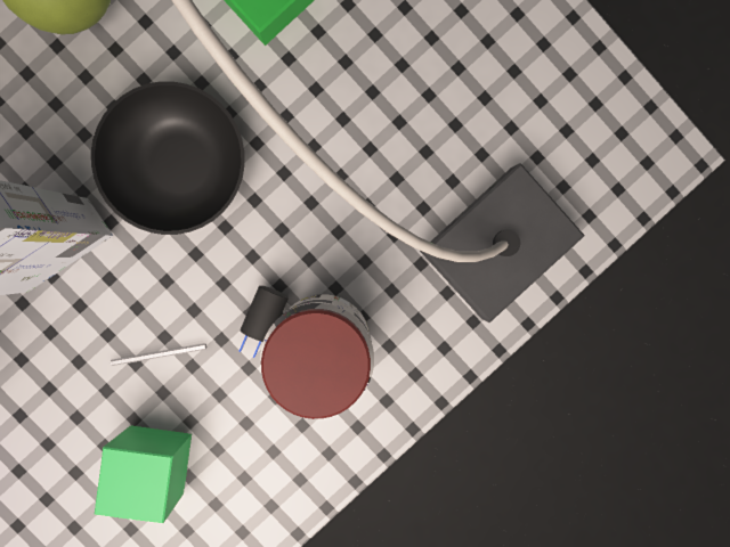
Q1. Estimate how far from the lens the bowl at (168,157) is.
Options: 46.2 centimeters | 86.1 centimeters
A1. 46.2 centimeters

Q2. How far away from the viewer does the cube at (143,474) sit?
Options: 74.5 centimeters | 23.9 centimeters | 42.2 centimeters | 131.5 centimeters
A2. 42.2 centimeters

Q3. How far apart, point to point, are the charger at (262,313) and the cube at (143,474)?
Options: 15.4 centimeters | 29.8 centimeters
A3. 15.4 centimeters

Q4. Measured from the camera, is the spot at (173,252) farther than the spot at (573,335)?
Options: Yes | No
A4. No

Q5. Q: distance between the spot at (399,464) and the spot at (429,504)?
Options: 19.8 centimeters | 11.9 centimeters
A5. 11.9 centimeters

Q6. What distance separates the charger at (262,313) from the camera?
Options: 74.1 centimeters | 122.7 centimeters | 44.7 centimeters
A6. 44.7 centimeters

